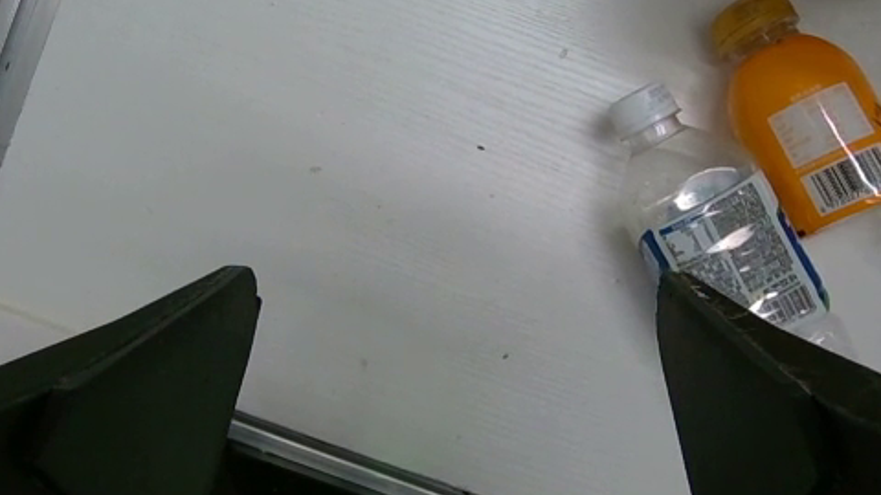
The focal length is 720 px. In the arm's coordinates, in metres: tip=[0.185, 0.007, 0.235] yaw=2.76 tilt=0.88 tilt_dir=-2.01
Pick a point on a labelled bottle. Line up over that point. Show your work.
Labelled bottle: at (702, 215)
Going straight down, the gripper lands at: (444, 233)
Error right in the image: about 0.113 m
Error up in the image: about 0.010 m
Image right, in the arm's axes = (cos(yaw), sin(yaw)) = (cos(2.76), sin(2.76)) = (-0.928, 0.372)
Image up, in the arm's axes = (-sin(yaw), cos(yaw)) = (-0.372, -0.928)
Move = error right * image right + error up * image up = 0.113 * (-0.928, 0.372) + 0.010 * (-0.372, -0.928) = (-0.109, 0.033) m
Goal = tip + move = (0.185, 0.007) + (-0.109, 0.033) = (0.076, 0.040) m
Length of the move = sqrt((-0.109)^2 + 0.033^2) = 0.114 m
Lined up to begin with (within 0.02 m)? 0.114 >= 0.02, so no
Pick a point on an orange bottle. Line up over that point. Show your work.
Orange bottle: at (808, 116)
Going straight down, the gripper lands at: (444, 233)
Error right in the image: about 0.161 m
Error up in the image: about 0.054 m
Image right, in the arm's axes = (cos(yaw), sin(yaw)) = (cos(2.76), sin(2.76)) = (-0.928, 0.372)
Image up, in the arm's axes = (-sin(yaw), cos(yaw)) = (-0.372, -0.928)
Move = error right * image right + error up * image up = 0.161 * (-0.928, 0.372) + 0.054 * (-0.372, -0.928) = (-0.169, 0.010) m
Goal = tip + move = (0.185, 0.007) + (-0.169, 0.010) = (0.016, 0.017) m
Length of the move = sqrt((-0.169)^2 + 0.010^2) = 0.169 m
Lined up to begin with (within 0.02 m)? 0.169 >= 0.02, so no
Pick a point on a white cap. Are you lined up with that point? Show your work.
White cap: at (645, 107)
Going straight down, the gripper lands at: (444, 233)
Error right in the image: about 0.092 m
Error up in the image: about 0.060 m
Image right, in the arm's axes = (cos(yaw), sin(yaw)) = (cos(2.76), sin(2.76)) = (-0.928, 0.372)
Image up, in the arm's axes = (-sin(yaw), cos(yaw)) = (-0.372, -0.928)
Move = error right * image right + error up * image up = 0.092 * (-0.928, 0.372) + 0.060 * (-0.372, -0.928) = (-0.108, -0.021) m
Goal = tip + move = (0.185, 0.007) + (-0.108, -0.021) = (0.077, -0.014) m
Length of the move = sqrt((-0.108)^2 + (-0.021)^2) = 0.110 m
Lined up (within 0.02 m)? 0.110 >= 0.02, so no
